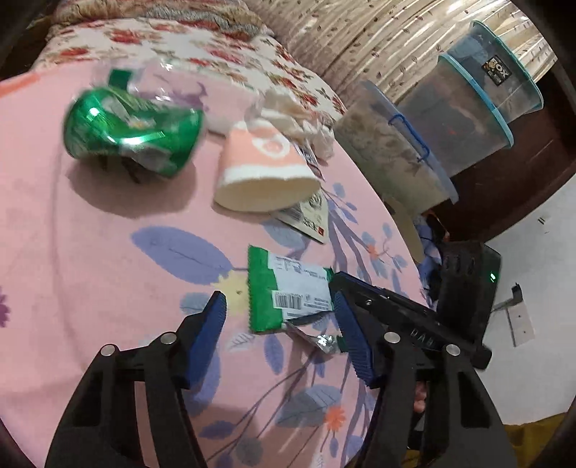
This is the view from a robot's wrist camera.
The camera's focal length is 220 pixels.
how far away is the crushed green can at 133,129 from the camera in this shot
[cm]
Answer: 9.9
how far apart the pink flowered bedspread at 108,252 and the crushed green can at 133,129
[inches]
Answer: 3.0
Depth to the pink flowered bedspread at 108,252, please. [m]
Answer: 0.106
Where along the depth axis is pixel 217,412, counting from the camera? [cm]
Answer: 10.0
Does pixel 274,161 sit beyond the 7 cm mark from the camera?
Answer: yes
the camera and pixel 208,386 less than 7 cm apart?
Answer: no
